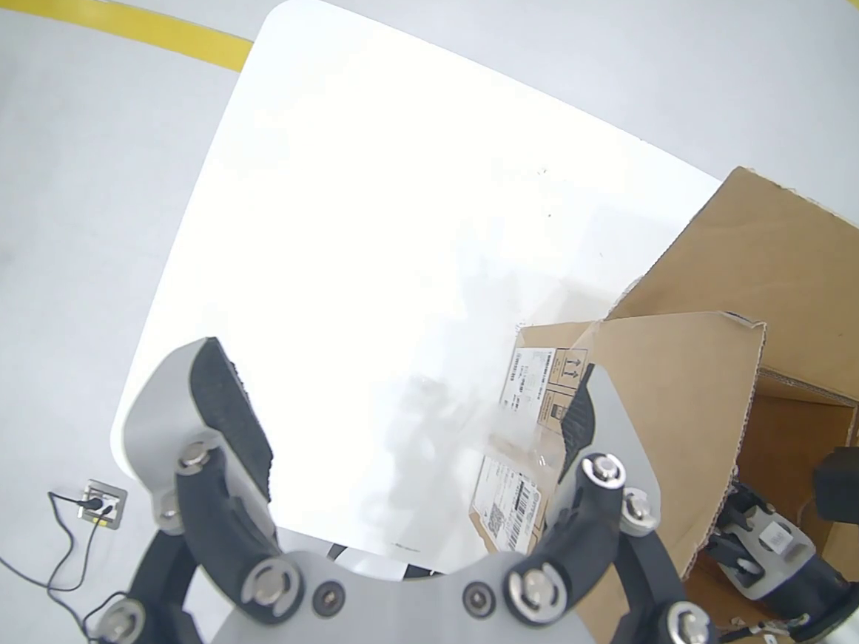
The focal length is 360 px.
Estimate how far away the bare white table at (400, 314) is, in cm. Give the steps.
Physical size ≈ 59.5 cm
Endpoints: (307, 533), (502, 75)
Apparent size = √((502 − 307)² + (533 − 75)²) = 498 px
Depth = focal length × physical size ÷ apparent size = 360 × 59.5 ÷ 498 = 43.0 cm
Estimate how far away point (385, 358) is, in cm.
41.3
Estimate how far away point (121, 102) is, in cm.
94.5
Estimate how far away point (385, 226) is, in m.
0.409
